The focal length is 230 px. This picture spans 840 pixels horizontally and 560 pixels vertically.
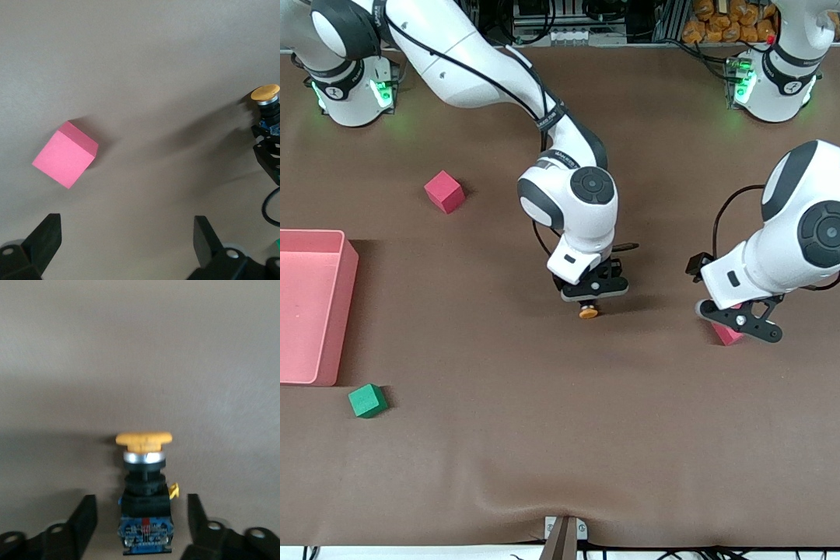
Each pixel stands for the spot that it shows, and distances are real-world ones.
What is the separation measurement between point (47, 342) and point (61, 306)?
0.098ft

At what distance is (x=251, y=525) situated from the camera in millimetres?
168

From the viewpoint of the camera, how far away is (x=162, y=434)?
0.514ft

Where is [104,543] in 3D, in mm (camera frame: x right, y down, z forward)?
(-27, 94, 173)

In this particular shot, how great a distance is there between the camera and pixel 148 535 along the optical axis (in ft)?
0.491

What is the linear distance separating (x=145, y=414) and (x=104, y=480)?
0.059 m

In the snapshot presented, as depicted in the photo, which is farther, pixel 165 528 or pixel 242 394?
pixel 242 394

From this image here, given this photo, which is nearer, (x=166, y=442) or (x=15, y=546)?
(x=15, y=546)

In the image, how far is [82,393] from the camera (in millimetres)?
177

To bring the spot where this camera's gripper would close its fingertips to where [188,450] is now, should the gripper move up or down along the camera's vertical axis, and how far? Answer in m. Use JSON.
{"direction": "up", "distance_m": 0.036}

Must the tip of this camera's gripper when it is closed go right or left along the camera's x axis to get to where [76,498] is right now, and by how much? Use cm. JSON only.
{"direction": "left", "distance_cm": 4.9}

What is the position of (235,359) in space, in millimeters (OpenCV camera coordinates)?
(77, -48, 175)

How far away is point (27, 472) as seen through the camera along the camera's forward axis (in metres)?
0.176

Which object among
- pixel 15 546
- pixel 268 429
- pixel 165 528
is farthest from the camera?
pixel 268 429

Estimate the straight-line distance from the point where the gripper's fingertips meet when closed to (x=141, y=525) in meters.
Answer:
0.017

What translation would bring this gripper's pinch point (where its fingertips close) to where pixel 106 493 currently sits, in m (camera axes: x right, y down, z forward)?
(-0.027, -0.004, 0.010)

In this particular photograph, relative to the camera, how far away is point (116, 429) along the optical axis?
175 millimetres

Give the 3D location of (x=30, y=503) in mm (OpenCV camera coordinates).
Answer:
(-82, 63, 176)

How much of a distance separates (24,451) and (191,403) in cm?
13.3

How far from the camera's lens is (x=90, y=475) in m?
0.175

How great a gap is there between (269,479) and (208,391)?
8.5 cm

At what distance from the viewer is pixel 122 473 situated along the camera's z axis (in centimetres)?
17.4

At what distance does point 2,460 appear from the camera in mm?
177

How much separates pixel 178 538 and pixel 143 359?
14.1 cm

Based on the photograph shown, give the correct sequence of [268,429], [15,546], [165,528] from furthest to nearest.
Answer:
[268,429]
[165,528]
[15,546]

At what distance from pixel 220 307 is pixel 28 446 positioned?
0.614 ft

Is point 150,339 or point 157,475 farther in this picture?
point 150,339
